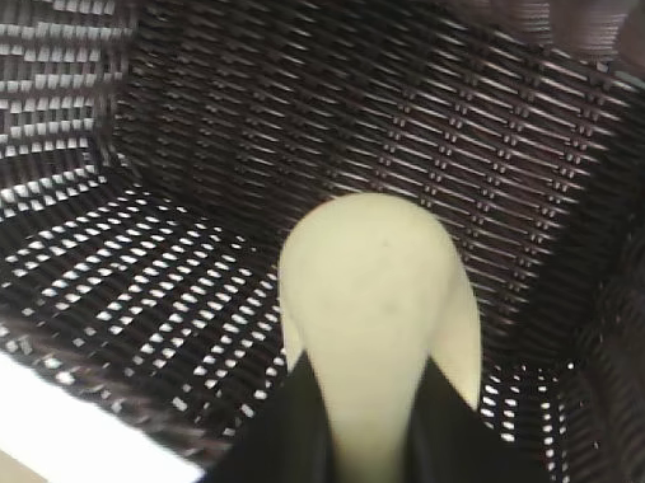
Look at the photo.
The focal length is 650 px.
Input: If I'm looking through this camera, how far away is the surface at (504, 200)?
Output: The range from the camera to the surface at (504, 200) is 0.253 metres.
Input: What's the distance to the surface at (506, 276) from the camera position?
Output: The estimated depth of the surface at (506, 276) from the camera is 0.260 metres.
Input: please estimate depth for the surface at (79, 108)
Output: The camera sees the surface at (79, 108) at a depth of 0.288 metres.
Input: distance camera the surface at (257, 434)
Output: From where the picture was taken, the surface at (257, 434) is about 0.086 metres away.
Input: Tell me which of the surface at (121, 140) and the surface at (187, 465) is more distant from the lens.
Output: Of the surface at (121, 140) and the surface at (187, 465), the one farther from the camera is the surface at (121, 140).
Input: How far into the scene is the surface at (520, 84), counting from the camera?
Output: The camera sees the surface at (520, 84) at a depth of 0.240 metres.
